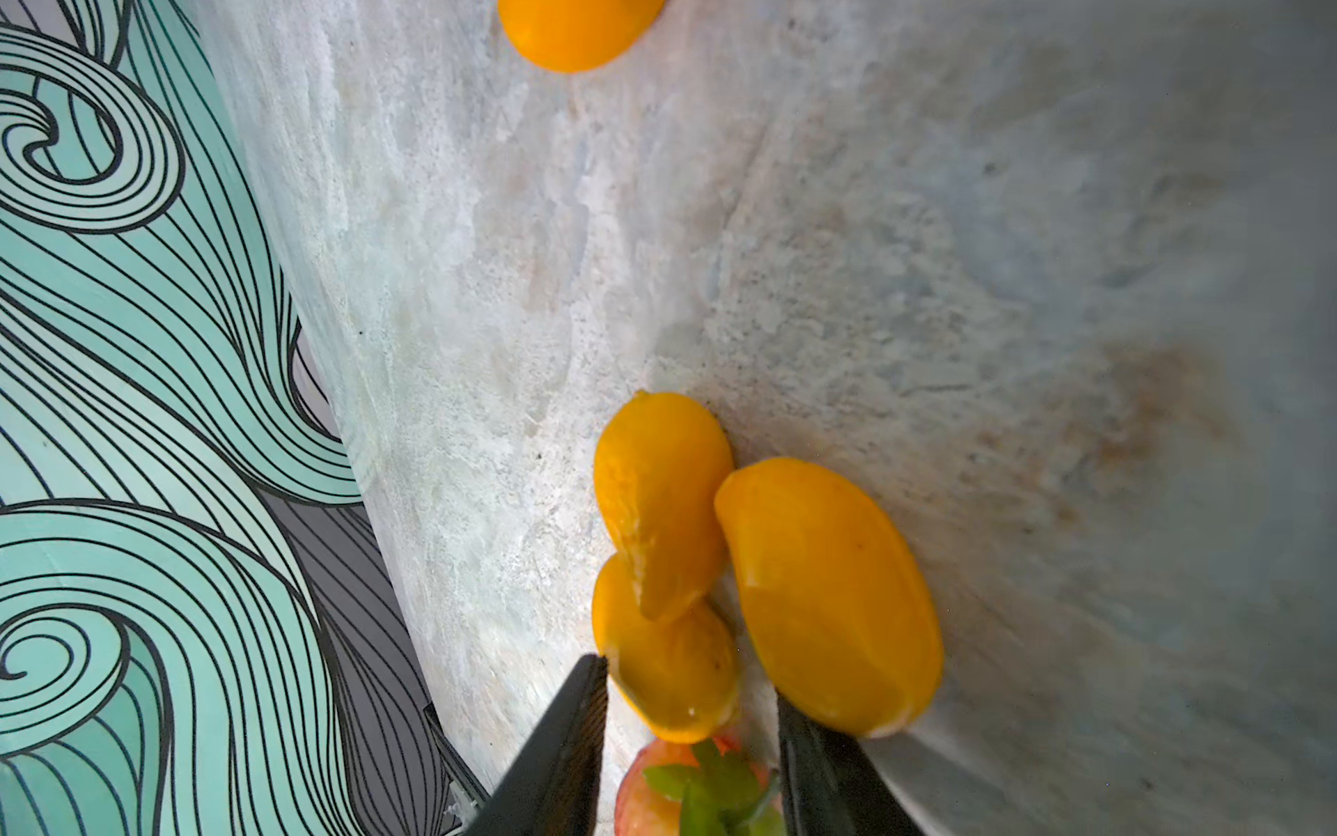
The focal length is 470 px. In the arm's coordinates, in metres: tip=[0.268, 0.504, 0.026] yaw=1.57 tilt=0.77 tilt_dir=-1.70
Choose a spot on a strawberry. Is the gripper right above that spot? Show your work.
Strawberry: at (693, 791)
Spot straight below the gripper: (682, 680)
Error right in the picture ~ 0.008 m
Error up in the picture ~ -0.017 m
Picture right, in the arm's axes = (cos(yaw), sin(yaw)) = (cos(1.57), sin(1.57)) = (0.001, 1.000)
Picture up, in the arm's axes = (-sin(yaw), cos(yaw)) = (-1.000, 0.001)
Move = error right * picture right + error up * picture up = 0.008 * (0.001, 1.000) + (-0.017) * (-1.000, 0.001) = (0.017, 0.008) m
Target = tip + move = (0.268, 0.504) + (0.017, 0.008) = (0.285, 0.512) m
Length of the move = sqrt(0.017**2 + 0.008**2) = 0.019 m
Lined up (within 0.02 m)? 0.019 < 0.02, so yes
